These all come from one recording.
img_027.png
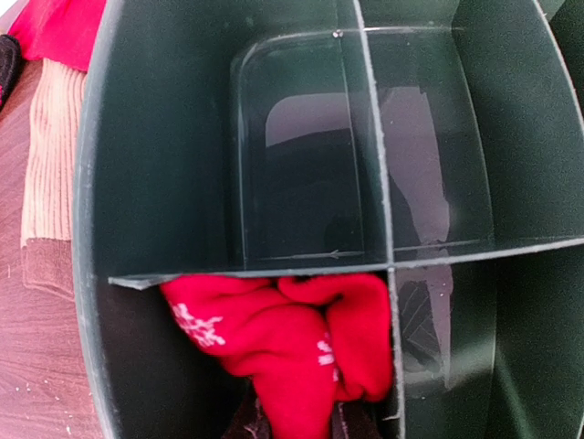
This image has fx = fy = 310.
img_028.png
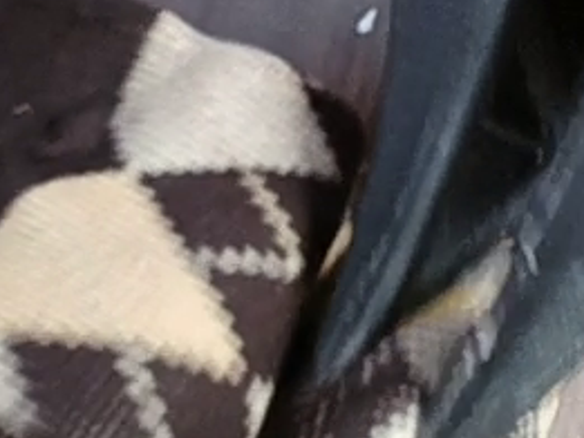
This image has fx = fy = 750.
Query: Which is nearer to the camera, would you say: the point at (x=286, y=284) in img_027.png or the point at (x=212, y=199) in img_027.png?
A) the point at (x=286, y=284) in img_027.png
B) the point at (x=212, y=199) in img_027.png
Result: A
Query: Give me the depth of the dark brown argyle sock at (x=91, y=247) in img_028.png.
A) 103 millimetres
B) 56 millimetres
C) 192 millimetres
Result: A
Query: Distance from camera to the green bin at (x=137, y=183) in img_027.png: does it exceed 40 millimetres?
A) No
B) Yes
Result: B
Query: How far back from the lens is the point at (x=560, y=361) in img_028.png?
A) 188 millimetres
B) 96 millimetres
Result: B
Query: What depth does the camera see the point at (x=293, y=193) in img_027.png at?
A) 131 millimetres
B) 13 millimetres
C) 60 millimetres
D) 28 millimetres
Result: A
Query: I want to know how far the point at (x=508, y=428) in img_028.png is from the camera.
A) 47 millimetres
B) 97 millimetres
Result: B
